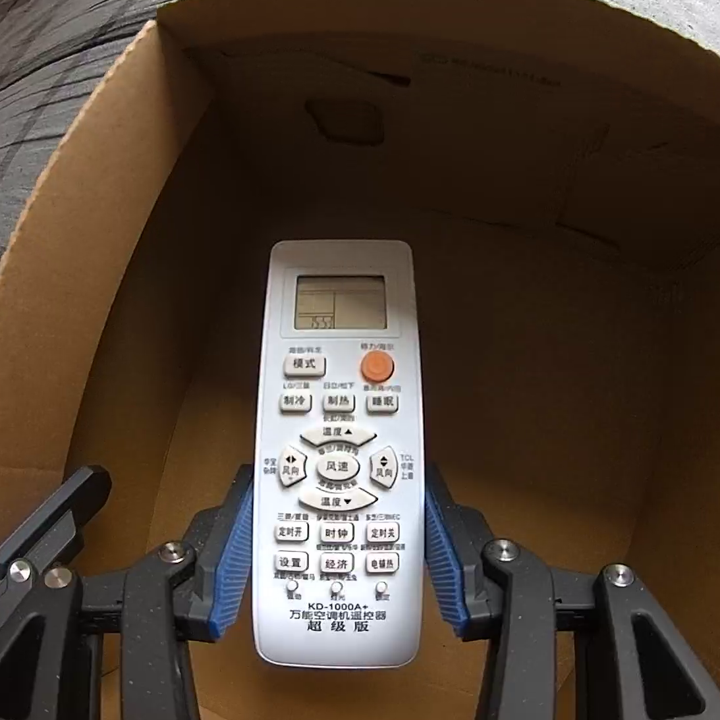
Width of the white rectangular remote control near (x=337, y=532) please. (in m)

Around 0.045 meters across.

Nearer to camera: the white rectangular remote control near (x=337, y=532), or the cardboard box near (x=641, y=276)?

The white rectangular remote control is nearer.

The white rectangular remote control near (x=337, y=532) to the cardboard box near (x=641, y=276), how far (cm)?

16.0 centimeters or so.

